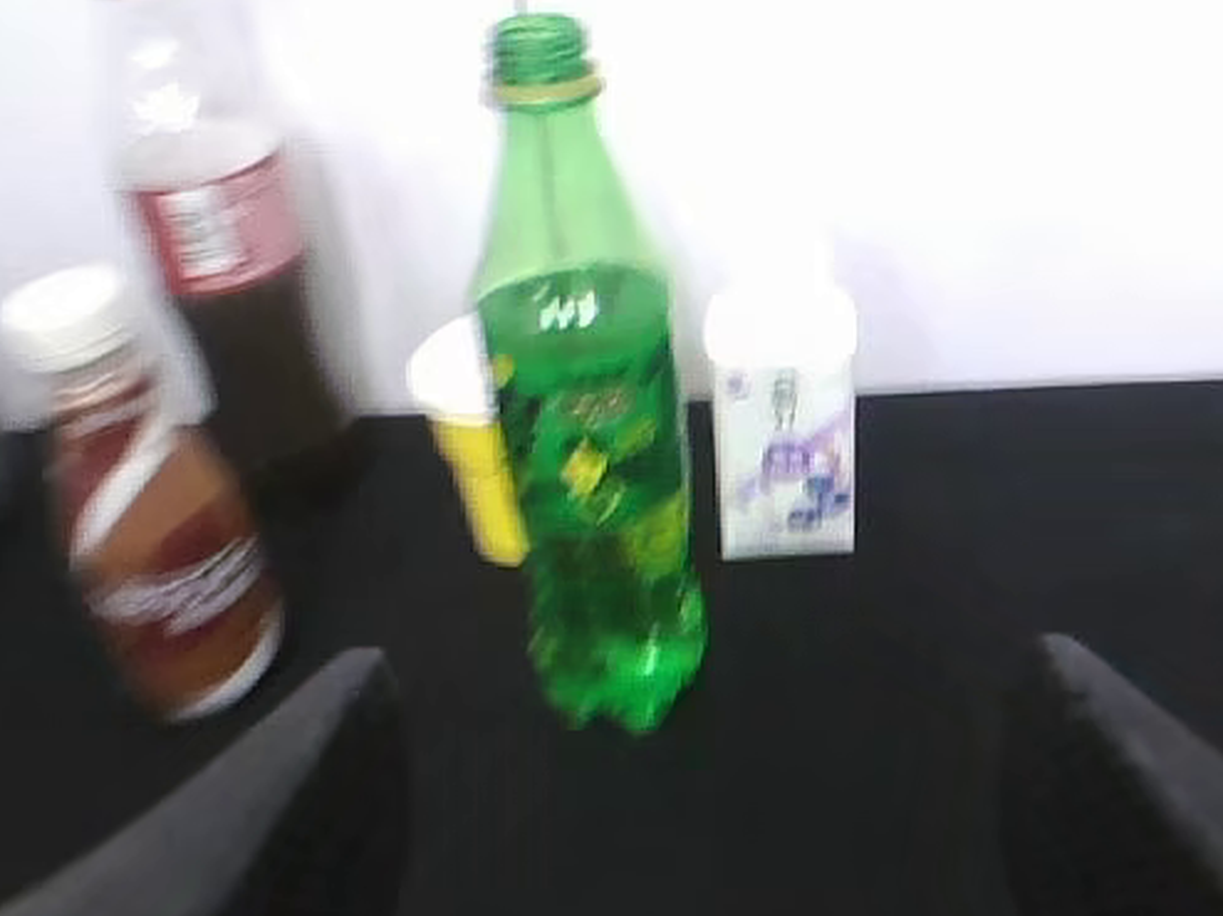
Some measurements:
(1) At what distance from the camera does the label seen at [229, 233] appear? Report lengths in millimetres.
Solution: The label seen at [229, 233] has a depth from the camera of 470 millimetres.
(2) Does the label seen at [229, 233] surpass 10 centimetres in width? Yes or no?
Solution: No.
